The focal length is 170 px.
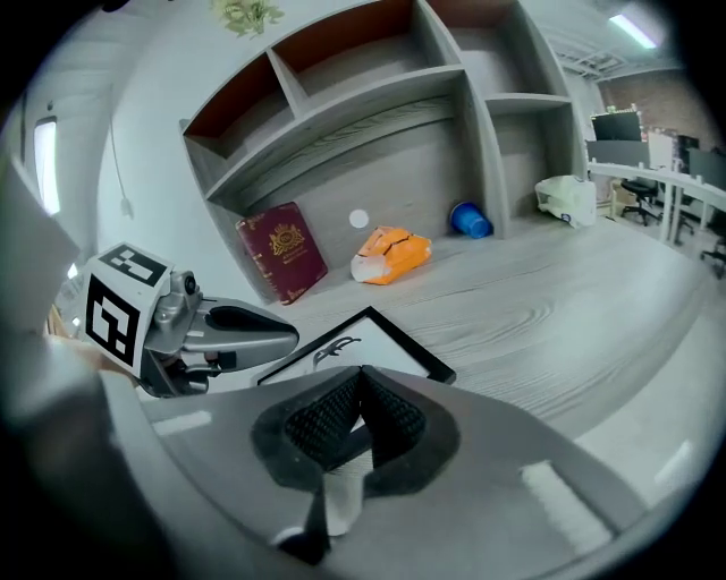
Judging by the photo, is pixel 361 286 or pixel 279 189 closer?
pixel 361 286

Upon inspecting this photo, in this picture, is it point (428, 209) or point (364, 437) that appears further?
point (428, 209)

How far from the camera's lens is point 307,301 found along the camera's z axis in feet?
1.220

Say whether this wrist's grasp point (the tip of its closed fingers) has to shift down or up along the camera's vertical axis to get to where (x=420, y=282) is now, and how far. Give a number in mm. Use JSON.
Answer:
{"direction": "up", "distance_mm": 56}

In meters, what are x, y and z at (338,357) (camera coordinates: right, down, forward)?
(-0.029, 0.085, 0.189)

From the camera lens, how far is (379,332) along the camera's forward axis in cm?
20.0

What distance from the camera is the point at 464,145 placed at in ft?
0.938

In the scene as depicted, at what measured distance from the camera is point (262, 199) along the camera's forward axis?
0.420 metres

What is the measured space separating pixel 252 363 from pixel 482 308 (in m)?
0.248

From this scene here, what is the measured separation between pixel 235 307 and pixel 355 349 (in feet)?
0.463

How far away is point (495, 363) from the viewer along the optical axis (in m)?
0.122

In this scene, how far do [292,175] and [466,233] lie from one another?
0.447 m

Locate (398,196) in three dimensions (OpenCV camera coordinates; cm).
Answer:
(8.6, -21.5, 38.5)

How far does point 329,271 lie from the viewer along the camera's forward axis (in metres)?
0.498

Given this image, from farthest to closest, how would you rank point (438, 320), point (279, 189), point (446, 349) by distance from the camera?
point (279, 189), point (438, 320), point (446, 349)

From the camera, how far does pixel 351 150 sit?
1.113 feet

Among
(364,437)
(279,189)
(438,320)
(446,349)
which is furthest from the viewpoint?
(279,189)

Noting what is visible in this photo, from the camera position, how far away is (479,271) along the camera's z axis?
237 millimetres

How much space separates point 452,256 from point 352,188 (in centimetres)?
28.1

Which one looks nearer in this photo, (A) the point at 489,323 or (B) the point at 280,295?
(A) the point at 489,323

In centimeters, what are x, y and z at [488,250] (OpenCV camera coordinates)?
(23.0, -6.2, 27.3)

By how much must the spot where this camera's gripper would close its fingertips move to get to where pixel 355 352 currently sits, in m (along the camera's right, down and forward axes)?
(-0.002, 0.025, 0.080)

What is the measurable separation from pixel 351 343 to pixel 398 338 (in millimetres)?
59

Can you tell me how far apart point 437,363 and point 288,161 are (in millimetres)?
500

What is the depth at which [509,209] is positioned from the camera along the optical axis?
345 millimetres

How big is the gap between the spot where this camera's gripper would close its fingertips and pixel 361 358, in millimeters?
75

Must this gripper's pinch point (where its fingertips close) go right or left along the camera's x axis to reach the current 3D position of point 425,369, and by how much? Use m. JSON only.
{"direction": "right", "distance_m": 0.061}
